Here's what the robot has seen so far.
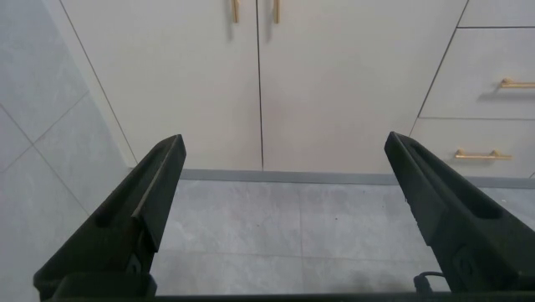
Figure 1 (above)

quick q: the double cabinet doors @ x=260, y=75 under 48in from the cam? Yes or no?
yes
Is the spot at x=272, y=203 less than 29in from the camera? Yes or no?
no
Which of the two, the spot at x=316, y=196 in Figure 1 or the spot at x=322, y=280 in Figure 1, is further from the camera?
The spot at x=316, y=196 in Figure 1 is farther.
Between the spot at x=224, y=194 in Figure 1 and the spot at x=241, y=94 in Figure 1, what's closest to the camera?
Should be the spot at x=241, y=94 in Figure 1.
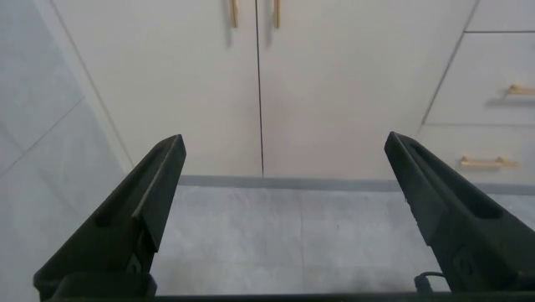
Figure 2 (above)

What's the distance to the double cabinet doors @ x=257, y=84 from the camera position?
The camera is 25.6in from the double cabinet doors @ x=257, y=84.
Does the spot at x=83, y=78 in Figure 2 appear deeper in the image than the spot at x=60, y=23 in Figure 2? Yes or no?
yes
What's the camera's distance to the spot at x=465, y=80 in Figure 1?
25.7in from the camera.
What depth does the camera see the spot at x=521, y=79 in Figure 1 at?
About 25.8in.
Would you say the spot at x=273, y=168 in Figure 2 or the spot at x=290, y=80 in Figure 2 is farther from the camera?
The spot at x=273, y=168 in Figure 2 is farther.
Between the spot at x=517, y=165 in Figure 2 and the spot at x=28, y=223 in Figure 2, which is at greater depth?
The more distant is the spot at x=517, y=165 in Figure 2.
